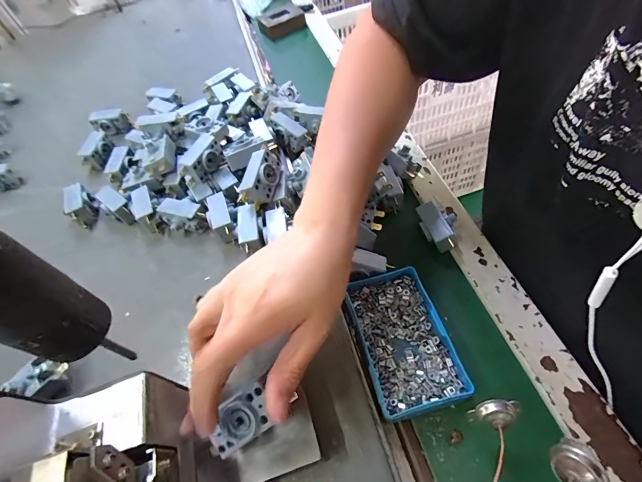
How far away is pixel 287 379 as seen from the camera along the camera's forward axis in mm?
202

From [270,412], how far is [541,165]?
0.905 ft

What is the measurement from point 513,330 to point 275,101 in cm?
38.2

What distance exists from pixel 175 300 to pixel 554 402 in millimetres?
334

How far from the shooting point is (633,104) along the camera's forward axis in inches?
7.48

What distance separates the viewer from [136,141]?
436mm

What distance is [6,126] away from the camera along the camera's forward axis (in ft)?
1.794

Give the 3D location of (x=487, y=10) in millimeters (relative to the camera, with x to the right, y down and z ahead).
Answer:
(115, -160, 235)

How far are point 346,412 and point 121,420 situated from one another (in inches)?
5.81

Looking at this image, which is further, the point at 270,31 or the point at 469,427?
the point at 270,31

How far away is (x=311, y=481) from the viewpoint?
22.8 cm

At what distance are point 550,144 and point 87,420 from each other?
1.190ft

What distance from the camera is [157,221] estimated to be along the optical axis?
0.369 metres

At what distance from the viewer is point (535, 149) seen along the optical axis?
0.924ft

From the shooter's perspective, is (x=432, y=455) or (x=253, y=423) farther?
(x=432, y=455)

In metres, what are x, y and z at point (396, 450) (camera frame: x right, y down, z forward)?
(0.057, 0.160, 0.258)

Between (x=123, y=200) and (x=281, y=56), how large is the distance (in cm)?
42.1

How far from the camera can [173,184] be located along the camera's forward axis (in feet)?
1.250

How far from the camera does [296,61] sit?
64.9cm

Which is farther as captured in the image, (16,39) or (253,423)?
(16,39)

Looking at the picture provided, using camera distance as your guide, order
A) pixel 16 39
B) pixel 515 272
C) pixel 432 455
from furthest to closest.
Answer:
pixel 16 39 > pixel 515 272 > pixel 432 455

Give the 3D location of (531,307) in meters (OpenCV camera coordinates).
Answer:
(0.186, 0.058, 0.298)

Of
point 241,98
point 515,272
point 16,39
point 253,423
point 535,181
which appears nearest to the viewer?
point 253,423
